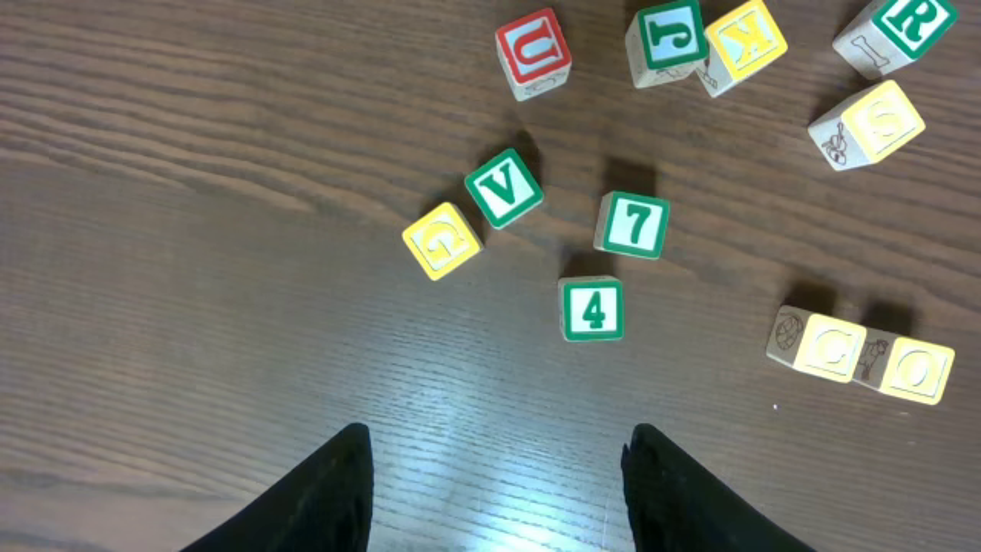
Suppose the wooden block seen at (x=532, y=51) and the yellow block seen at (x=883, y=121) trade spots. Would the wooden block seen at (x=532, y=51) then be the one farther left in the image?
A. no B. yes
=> A
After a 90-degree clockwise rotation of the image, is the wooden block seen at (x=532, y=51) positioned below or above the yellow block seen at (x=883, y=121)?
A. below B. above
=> B
